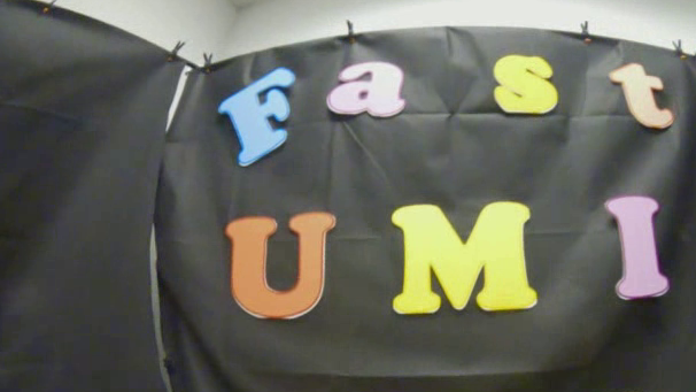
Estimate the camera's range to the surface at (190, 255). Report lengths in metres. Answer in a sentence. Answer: The distance between the lens and the surface at (190, 255) is 1.021 m.
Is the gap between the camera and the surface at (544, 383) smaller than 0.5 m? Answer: No
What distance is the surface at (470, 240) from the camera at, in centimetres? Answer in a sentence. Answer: The surface at (470, 240) appears at a camera distance of 84.2 cm.
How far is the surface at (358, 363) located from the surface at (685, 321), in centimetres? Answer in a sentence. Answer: In the real scene, the surface at (358, 363) and the surface at (685, 321) are separated by 88.5 cm, point to point.
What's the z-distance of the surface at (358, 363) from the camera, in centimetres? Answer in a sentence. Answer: Seen from the camera, the surface at (358, 363) lies at a depth of 81.3 cm.
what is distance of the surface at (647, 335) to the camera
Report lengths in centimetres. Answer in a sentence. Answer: The surface at (647, 335) has a depth from the camera of 63.0 cm.
